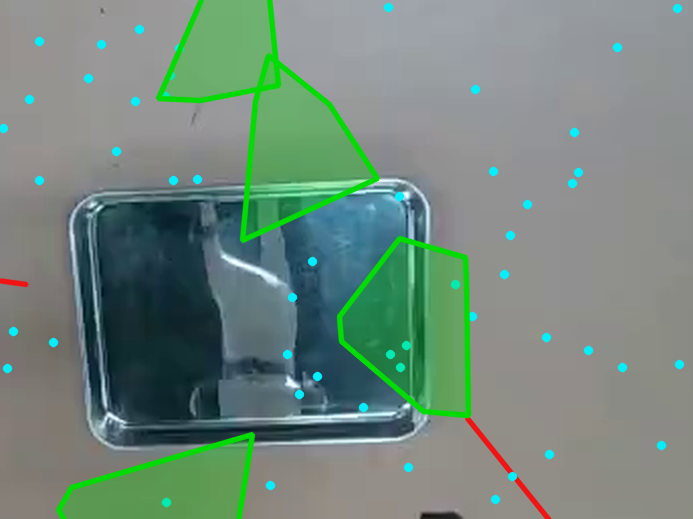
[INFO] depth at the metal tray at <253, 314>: 23.6 in.
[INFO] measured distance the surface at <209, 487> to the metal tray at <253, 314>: 6.0 in.
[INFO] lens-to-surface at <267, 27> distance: 21.9 in.
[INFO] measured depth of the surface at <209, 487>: 24.9 in.
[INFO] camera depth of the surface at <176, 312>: 23.3 in.
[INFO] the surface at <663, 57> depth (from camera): 23.2 in.
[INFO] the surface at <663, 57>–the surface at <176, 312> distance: 15.8 in.
